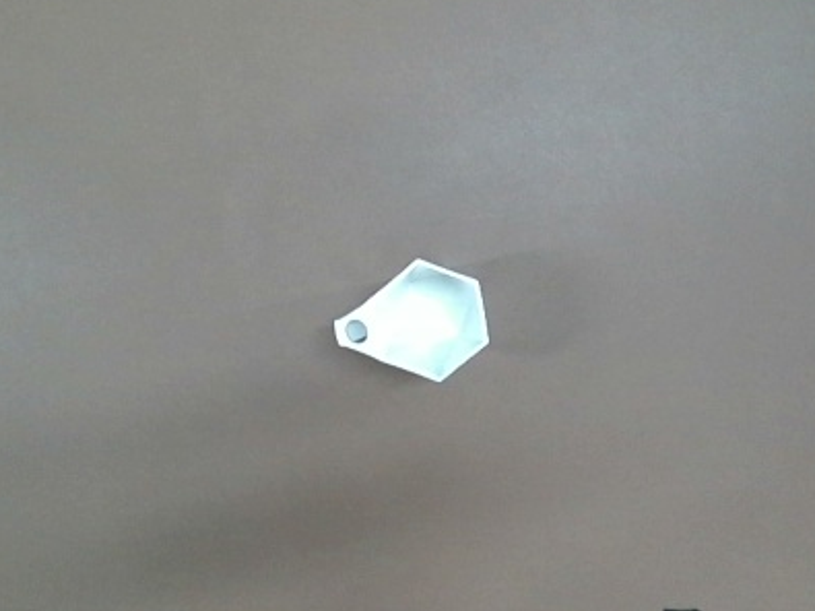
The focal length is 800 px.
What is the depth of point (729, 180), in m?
0.645
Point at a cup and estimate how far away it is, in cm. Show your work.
Pixel: (417, 318)
Endpoints: (367, 299), (488, 341)
Span in pixels = √((488 - 367)² + (341 - 299)²) = 128 px
Physical span ≈ 10.5 cm
Distance from the camera = focal length × physical span / span in pixels = 800 × 10.5 / 128 = 65.6 cm
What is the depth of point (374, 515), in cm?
68.3
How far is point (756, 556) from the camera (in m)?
0.688
